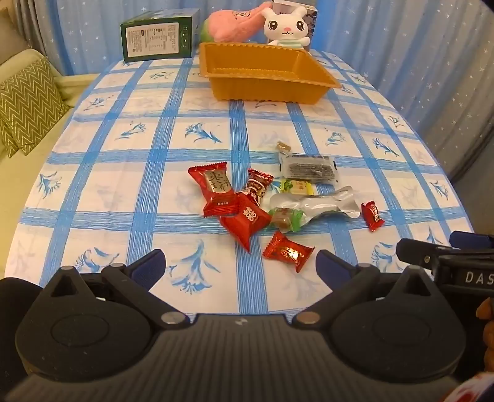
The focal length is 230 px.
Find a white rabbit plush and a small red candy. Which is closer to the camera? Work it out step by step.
White rabbit plush: pixel (287, 30), depth ~ 48.5 cm
Small red candy: pixel (282, 249), depth ~ 23.2 cm
Compare the depths: 23.2 < 48.5
Closer to the camera: small red candy
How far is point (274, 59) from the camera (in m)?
0.497
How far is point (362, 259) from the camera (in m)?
0.244
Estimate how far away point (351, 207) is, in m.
0.267
